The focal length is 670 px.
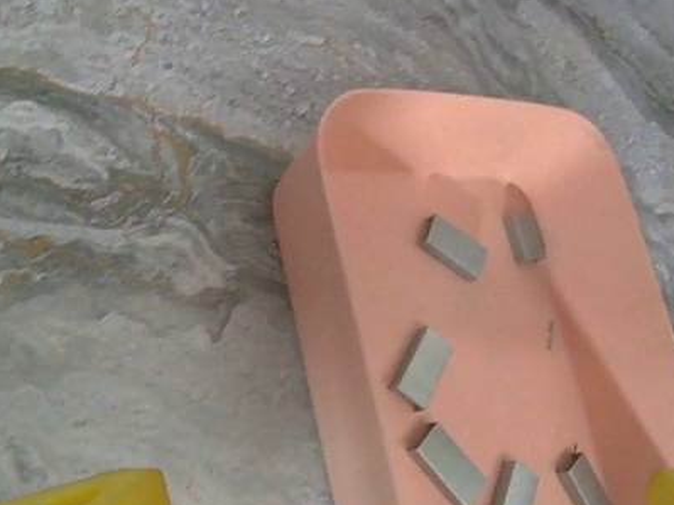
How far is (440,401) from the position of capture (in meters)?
0.219

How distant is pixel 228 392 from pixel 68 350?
0.140 feet

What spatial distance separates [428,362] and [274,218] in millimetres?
68

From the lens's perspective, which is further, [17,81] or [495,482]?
[495,482]

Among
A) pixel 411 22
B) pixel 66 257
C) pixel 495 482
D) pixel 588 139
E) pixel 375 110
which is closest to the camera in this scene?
pixel 66 257

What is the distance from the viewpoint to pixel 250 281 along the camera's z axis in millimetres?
201

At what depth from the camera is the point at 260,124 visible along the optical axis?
0.720ft

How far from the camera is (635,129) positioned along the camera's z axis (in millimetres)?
339

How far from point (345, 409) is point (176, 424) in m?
0.044

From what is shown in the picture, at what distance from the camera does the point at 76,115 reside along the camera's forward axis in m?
0.190

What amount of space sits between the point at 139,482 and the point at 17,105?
0.430 ft

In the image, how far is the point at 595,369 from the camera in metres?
0.249

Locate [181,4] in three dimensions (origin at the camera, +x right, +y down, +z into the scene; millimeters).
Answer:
(-50, -80, 218)

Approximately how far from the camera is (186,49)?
0.701ft

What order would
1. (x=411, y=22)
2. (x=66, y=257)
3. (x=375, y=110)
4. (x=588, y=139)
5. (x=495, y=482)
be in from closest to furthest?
(x=66, y=257)
(x=375, y=110)
(x=495, y=482)
(x=588, y=139)
(x=411, y=22)

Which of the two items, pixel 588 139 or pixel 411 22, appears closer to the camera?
pixel 588 139

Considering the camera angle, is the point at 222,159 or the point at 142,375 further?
the point at 222,159

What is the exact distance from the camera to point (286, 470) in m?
0.188

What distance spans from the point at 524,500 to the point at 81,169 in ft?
0.568

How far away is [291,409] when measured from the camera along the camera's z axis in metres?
0.194

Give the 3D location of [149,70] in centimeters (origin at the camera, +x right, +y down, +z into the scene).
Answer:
(-5.6, -5.5, 20.5)

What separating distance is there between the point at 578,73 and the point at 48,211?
0.258 m

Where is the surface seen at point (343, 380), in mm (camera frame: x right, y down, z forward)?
(2, 35, 179)
